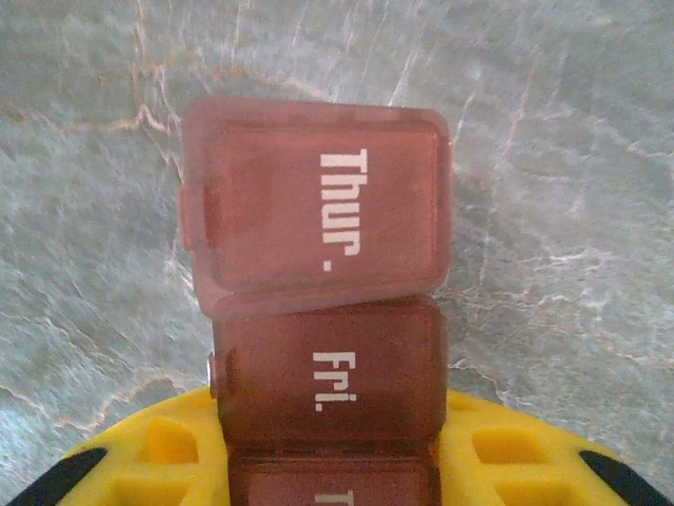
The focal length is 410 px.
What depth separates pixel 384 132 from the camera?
63 millimetres

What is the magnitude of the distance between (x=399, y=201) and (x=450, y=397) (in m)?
0.044

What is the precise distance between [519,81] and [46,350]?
0.640 feet

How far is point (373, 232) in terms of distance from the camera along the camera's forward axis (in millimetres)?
65

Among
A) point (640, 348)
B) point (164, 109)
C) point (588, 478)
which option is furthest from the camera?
point (164, 109)

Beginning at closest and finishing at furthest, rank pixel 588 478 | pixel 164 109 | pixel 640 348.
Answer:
pixel 588 478 < pixel 640 348 < pixel 164 109

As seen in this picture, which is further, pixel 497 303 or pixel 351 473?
pixel 497 303

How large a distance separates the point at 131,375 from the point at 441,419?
12.9 cm

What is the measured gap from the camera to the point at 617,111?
4.34 inches

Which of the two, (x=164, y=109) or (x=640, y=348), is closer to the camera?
(x=640, y=348)

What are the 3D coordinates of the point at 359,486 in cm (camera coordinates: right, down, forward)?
(0.3, 4.0, 6.9)

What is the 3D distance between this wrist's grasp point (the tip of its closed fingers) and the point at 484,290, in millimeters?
56

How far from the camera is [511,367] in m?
0.122

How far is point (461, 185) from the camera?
12.1 cm

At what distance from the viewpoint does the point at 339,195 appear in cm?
6.4

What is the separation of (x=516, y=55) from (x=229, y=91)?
0.089 m

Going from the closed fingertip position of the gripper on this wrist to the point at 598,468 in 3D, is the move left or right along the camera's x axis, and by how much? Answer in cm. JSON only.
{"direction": "right", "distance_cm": 3.7}

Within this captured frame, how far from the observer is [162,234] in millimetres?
146

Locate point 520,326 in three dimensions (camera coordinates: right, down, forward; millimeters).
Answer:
(53, 23, 121)

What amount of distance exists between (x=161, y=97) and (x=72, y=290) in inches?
3.21

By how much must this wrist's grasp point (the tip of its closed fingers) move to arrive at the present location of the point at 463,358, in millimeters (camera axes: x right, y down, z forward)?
(37, -2, 32)

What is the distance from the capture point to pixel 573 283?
0.116m

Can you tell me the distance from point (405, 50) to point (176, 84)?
0.078m

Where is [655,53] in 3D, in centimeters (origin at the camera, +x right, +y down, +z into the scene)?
(8.3, -5.2, 10.7)

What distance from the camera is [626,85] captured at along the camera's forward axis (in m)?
0.109

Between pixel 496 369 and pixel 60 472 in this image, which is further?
pixel 496 369

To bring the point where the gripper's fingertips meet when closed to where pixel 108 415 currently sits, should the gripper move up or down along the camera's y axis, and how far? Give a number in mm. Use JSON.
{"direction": "down", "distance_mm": 29}
